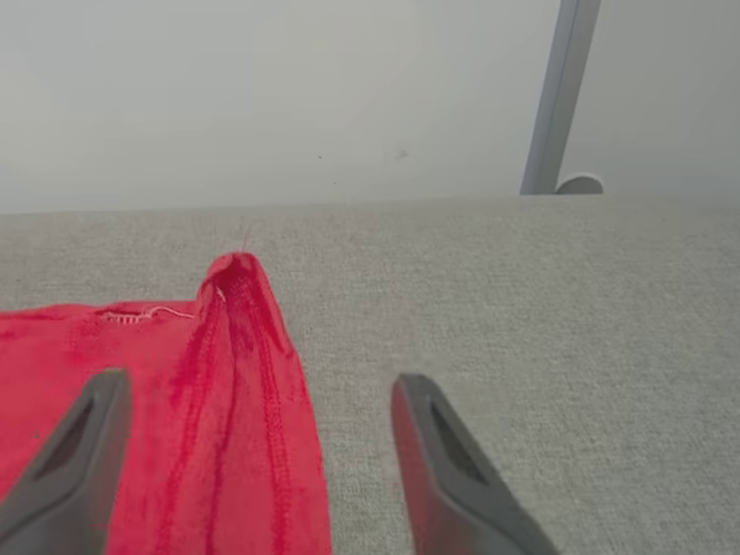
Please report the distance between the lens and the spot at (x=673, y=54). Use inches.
23.4 inches
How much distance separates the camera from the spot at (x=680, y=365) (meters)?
0.276 meters
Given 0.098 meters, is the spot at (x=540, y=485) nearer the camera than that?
no
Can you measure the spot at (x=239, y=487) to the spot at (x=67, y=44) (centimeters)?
40.5 centimeters
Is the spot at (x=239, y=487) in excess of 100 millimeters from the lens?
yes
